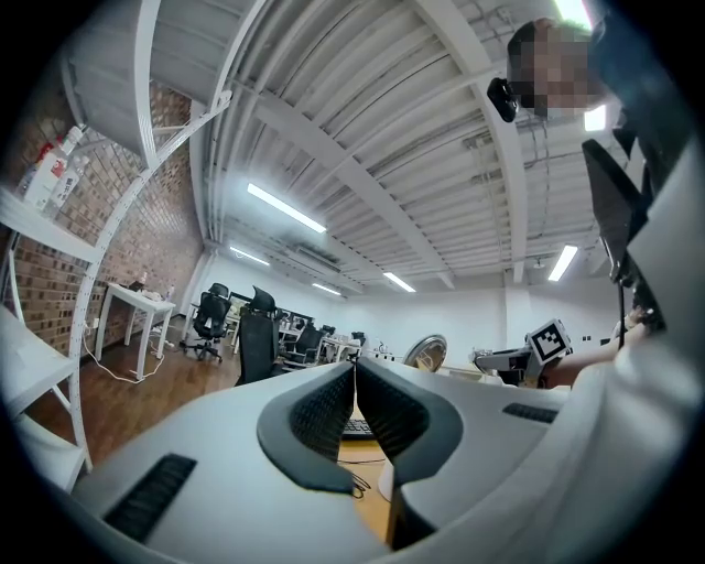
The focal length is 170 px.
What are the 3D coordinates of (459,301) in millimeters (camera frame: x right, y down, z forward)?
(2625, 521, 3704)

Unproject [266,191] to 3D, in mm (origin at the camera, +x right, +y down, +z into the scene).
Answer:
(-1042, -1062, 1706)

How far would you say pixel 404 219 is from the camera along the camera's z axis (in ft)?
7.808

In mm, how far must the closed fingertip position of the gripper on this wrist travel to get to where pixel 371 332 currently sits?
5051

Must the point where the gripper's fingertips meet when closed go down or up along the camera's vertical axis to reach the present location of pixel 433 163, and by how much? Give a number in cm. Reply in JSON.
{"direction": "up", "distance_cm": 138.2}

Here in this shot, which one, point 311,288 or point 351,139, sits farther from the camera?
point 311,288

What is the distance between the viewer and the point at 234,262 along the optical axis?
4.041 metres

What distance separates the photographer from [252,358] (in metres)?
0.970

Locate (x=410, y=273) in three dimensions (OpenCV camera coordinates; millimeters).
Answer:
(1456, -170, 4159)

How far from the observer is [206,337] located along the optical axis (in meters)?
2.040

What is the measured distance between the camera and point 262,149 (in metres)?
1.686

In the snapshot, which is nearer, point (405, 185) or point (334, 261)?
point (405, 185)

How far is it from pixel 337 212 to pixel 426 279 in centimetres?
313.7

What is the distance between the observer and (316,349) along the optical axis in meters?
2.802

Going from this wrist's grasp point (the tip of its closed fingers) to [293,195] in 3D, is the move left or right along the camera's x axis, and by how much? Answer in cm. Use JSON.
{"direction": "left", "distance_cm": 99.5}

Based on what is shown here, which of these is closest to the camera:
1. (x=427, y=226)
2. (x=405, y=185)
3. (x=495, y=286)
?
(x=405, y=185)

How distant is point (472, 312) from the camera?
3414 millimetres

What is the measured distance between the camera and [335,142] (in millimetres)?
1522

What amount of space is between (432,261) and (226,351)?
14.751 ft

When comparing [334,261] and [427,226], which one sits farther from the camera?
[334,261]

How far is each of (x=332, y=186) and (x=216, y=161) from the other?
1.592 m

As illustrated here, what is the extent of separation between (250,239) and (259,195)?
8.163ft

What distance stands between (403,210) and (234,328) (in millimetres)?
4618

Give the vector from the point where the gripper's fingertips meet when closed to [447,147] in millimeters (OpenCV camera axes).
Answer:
(974, -1450, 1216)

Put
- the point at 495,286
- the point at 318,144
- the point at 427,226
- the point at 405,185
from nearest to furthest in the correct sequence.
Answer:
the point at 318,144, the point at 405,185, the point at 427,226, the point at 495,286

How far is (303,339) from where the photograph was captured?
2.873 metres

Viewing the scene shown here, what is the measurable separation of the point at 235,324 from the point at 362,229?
12.656ft
